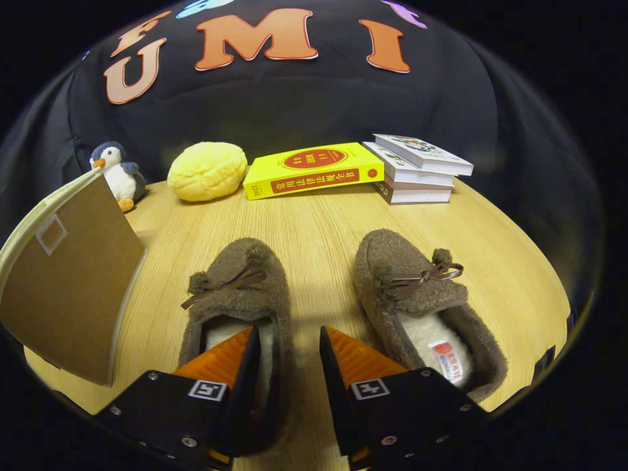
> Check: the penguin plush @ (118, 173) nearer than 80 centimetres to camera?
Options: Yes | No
Yes
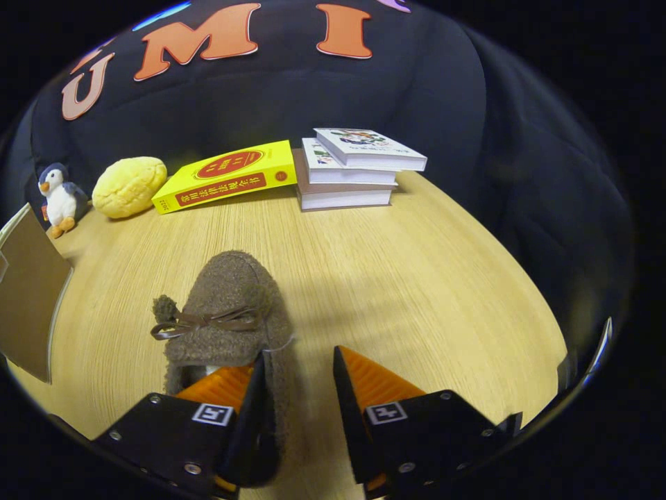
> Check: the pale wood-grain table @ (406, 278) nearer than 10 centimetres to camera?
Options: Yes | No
No
